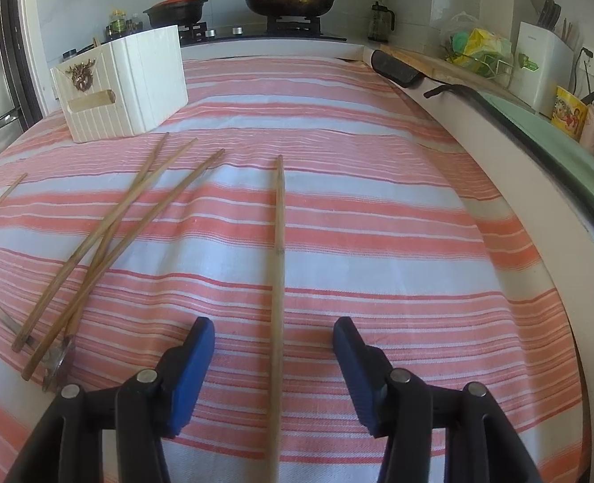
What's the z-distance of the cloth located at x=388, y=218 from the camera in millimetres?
175 mm
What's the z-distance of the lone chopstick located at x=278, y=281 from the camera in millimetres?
139 mm
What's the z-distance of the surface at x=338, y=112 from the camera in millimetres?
301 mm
